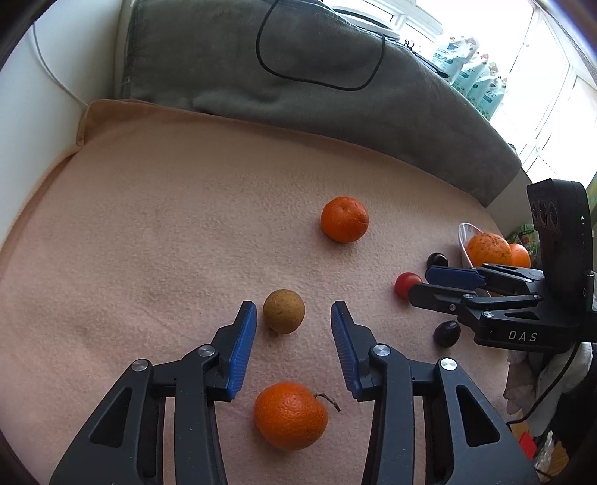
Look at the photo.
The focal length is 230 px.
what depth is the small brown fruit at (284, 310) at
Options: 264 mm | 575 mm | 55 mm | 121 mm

121 mm

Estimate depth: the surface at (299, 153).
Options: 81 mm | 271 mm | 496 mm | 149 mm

271 mm

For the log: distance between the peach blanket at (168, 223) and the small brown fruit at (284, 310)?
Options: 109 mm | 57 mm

109 mm

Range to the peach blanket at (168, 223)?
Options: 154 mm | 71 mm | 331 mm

154 mm

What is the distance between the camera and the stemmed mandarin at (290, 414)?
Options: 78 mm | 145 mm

78 mm

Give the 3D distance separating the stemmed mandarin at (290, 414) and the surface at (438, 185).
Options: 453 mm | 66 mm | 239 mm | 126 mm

453 mm

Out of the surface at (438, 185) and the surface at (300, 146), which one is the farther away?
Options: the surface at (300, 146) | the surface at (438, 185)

the surface at (438, 185)

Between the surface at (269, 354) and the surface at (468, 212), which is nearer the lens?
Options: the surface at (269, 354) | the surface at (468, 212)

the surface at (269, 354)

